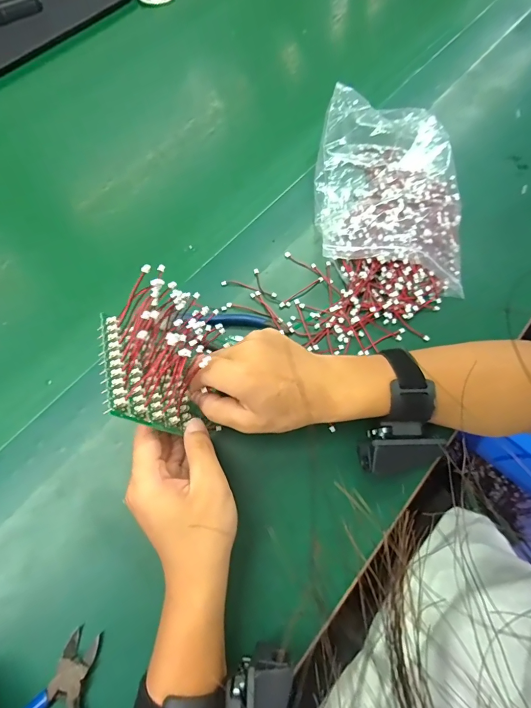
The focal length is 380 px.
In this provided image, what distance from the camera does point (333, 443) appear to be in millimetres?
344

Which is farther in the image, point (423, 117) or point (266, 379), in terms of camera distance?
point (423, 117)

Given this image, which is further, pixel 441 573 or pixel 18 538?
pixel 441 573

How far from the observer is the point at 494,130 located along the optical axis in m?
0.489

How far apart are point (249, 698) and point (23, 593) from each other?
0.190 meters

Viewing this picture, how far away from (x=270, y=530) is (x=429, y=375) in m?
0.200

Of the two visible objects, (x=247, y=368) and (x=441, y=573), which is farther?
(x=441, y=573)

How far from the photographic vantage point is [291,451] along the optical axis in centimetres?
35.0

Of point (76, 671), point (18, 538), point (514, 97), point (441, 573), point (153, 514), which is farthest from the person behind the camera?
point (514, 97)

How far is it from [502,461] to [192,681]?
684 mm

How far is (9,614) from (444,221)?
526 millimetres

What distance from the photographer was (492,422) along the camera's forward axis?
32.9 cm

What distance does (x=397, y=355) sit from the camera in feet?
1.057

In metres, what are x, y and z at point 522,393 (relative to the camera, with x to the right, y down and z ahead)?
(0.222, 0.034, 0.325)

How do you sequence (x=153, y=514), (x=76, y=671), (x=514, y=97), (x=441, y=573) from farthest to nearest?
(x=514, y=97) → (x=441, y=573) → (x=76, y=671) → (x=153, y=514)

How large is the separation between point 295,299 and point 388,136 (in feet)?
0.803

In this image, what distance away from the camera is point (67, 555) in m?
0.303

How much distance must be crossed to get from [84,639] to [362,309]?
366 mm

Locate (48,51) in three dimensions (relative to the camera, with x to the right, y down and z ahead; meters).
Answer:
(-0.304, -0.425, 0.528)

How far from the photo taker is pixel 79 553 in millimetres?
304

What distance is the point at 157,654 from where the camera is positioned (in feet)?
0.792

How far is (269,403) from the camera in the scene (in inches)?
10.76

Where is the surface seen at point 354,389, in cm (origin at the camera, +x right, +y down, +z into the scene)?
(6.8, 2.6, 28.4)
